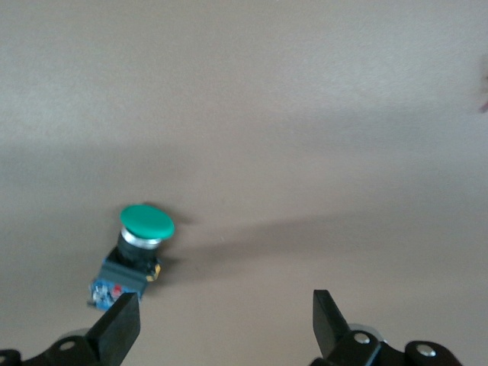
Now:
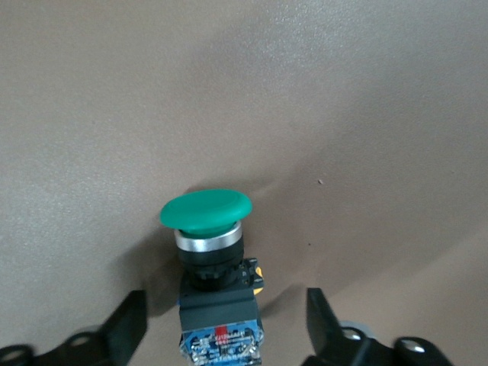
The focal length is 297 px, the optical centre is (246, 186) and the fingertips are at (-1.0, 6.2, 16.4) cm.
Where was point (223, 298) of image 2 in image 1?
[128, 272]
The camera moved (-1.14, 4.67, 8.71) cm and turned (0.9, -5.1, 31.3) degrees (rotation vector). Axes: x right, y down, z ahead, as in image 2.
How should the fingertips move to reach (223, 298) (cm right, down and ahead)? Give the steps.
Same point in image 1: (128, 272)
Lens distortion: small, but the parallax is too slight for a reliable depth
Depth ≈ 12.7 cm
Right of the camera = (x - centre x) · depth / focal length = (223 - 246) · 12.7 / 297 = -1.0 cm
Down from the camera = (y - centre y) · depth / focal length = (298 - 186) · 12.7 / 297 = 4.8 cm
Offset = (right, down, depth) - fingertips = (-1.0, 4.8, 12.7) - (-1.0, 6.2, 16.4) = (0.0, -1.4, -3.7) cm
Between the fingers? maybe
